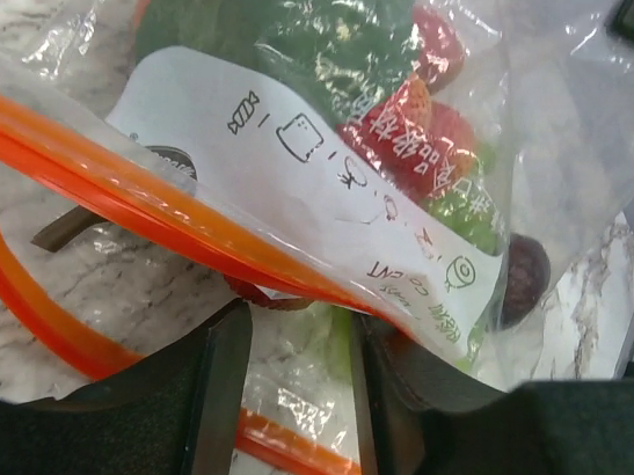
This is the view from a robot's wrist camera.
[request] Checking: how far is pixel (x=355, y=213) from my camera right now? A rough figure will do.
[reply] 5 inches
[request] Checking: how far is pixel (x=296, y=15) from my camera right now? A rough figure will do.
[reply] 5 inches
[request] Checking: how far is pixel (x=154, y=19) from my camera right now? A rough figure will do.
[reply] 5 inches
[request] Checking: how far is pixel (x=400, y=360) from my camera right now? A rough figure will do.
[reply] 4 inches
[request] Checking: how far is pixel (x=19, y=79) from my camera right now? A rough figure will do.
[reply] 5 inches
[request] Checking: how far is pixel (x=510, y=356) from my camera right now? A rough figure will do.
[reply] 11 inches
